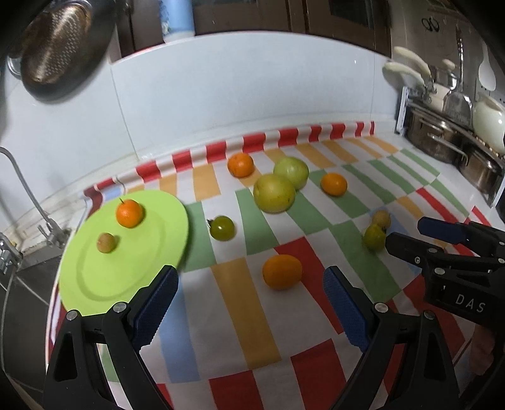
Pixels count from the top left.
Horizontally in the photo, is the path from the orange fruit located at column 283, row 271 to the lime-green plate located at column 95, row 279 to the right or to the left? Answer in JSON. -> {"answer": "left"}
Does the orange fruit located at column 283, row 271 measure over 8 cm across? Answer in JSON. -> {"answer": false}
